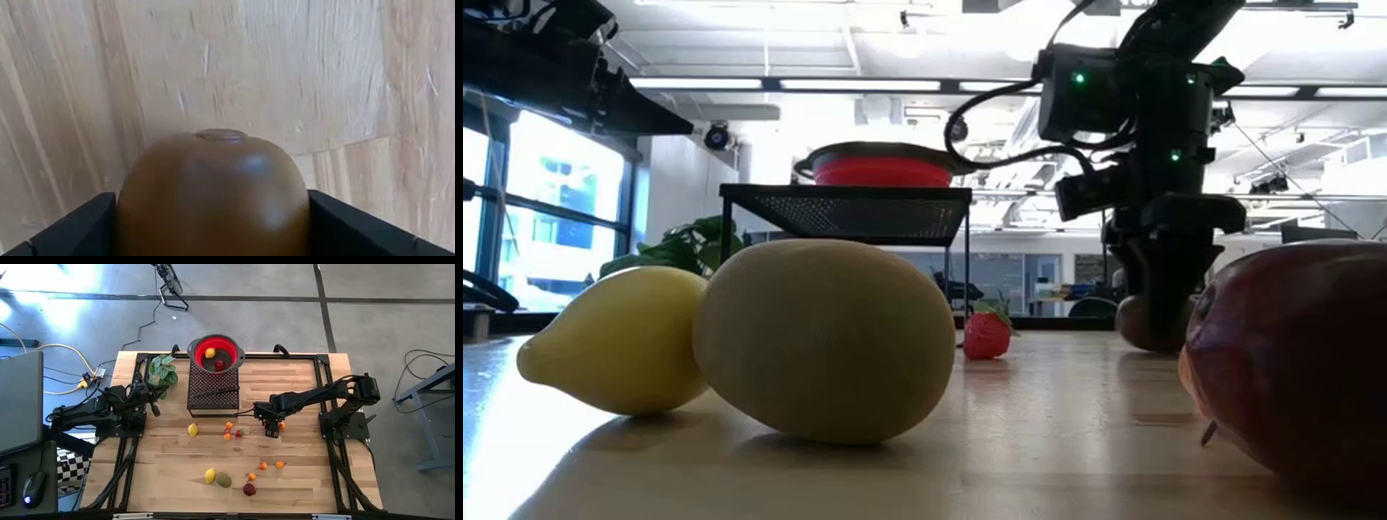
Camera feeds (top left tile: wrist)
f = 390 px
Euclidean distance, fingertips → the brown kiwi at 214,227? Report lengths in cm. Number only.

2.6

